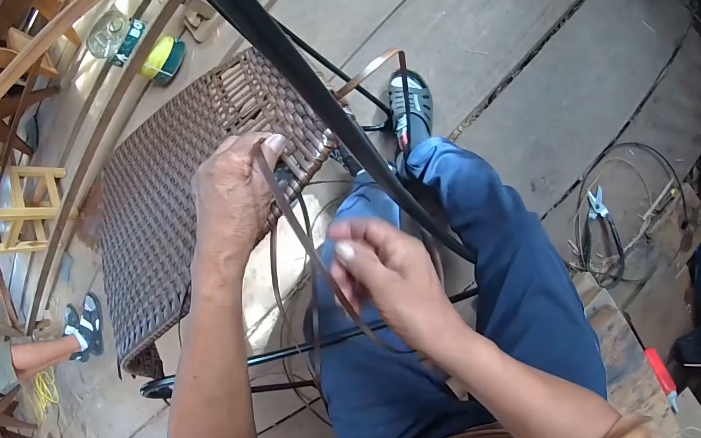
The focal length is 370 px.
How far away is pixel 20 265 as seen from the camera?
5.195 ft

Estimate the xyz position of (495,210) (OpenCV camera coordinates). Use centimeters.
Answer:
(19.7, -1.5, 46.9)

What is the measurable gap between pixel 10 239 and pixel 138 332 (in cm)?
138.3

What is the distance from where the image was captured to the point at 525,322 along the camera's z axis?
15.55 inches

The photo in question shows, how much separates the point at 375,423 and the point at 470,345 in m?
0.257

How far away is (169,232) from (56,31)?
2.673 ft

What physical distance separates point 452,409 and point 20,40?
2.401 metres

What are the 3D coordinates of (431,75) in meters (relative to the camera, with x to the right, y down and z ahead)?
(0.200, -0.336, 0.808)

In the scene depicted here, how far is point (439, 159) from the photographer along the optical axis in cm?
65.4

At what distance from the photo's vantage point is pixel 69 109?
4.372 ft

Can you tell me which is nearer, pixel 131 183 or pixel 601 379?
pixel 601 379

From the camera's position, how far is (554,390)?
0.251 meters

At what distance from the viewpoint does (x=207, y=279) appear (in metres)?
0.274

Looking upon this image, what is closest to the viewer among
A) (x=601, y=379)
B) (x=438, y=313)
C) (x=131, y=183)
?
(x=438, y=313)

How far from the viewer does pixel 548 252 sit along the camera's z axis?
400 millimetres

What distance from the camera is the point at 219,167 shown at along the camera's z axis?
28.8 centimetres

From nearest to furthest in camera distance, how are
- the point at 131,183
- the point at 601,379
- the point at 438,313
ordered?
1. the point at 438,313
2. the point at 601,379
3. the point at 131,183

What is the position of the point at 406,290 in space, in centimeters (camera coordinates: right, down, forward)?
(4.2, 5.2, 27.0)

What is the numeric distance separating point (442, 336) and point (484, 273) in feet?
0.710

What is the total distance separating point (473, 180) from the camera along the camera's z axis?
0.560 meters

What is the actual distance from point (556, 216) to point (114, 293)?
85.4cm

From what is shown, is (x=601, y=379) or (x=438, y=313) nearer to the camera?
(x=438, y=313)

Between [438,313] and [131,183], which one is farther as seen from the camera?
[131,183]
